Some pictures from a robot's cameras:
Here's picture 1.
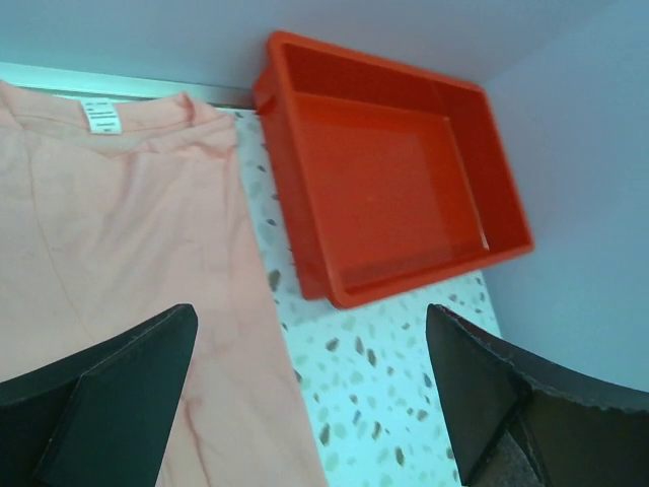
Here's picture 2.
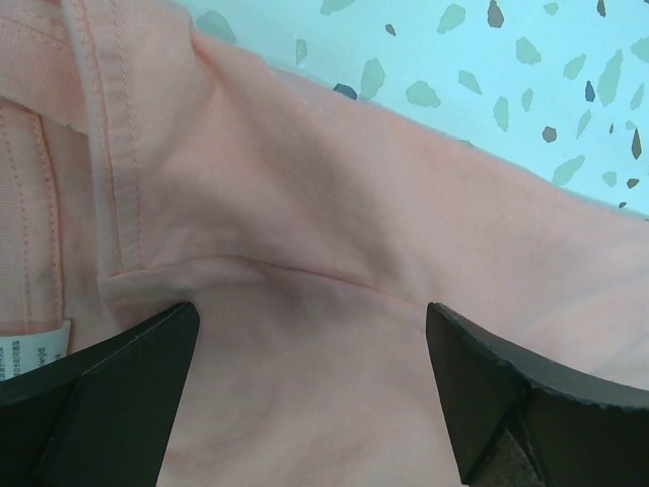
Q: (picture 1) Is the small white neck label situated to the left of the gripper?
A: Yes
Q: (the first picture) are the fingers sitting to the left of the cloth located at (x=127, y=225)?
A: No
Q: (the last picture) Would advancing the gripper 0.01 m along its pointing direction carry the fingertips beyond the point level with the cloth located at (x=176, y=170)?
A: No
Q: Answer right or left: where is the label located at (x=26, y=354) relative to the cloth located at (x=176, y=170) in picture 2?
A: Left
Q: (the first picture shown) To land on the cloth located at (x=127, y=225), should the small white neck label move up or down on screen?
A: Down
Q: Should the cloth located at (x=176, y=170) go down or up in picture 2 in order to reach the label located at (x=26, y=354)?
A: Down
